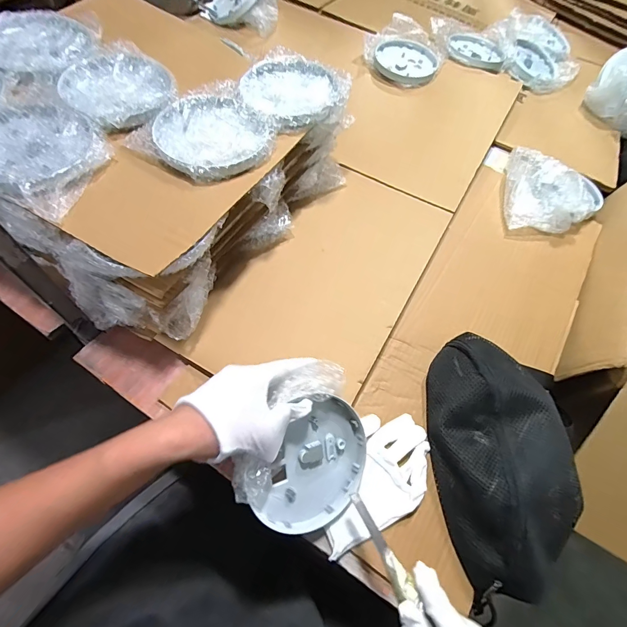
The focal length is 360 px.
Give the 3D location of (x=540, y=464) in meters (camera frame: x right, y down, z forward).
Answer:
(0.242, 0.161, 0.381)

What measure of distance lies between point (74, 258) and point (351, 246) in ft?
1.146

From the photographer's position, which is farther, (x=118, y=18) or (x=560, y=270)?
(x=560, y=270)

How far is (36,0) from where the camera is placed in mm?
1493

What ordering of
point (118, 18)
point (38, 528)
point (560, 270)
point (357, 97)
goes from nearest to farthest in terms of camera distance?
point (38, 528) → point (118, 18) → point (560, 270) → point (357, 97)

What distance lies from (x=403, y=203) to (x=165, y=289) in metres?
0.405

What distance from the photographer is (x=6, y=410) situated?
967mm

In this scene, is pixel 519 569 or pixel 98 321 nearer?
pixel 519 569

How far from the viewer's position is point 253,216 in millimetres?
456

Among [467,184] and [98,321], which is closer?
[98,321]

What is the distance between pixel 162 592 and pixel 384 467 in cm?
27.4

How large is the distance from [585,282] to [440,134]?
0.367 m

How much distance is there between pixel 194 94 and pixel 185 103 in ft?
0.060

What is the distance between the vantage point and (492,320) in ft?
1.756

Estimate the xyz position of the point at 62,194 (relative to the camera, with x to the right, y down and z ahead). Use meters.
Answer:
(-0.261, -0.123, 0.372)

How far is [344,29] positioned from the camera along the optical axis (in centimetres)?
82.1

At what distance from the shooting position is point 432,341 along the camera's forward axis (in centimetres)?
50.3

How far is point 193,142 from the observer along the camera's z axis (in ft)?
1.394

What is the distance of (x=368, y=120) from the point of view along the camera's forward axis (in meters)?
0.681

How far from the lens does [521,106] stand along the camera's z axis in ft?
2.577

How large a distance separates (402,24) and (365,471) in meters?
0.876

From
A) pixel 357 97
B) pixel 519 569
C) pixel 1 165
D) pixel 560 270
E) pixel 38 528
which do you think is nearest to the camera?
pixel 38 528

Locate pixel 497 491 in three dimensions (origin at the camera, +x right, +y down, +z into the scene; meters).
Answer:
(0.184, 0.178, 0.359)
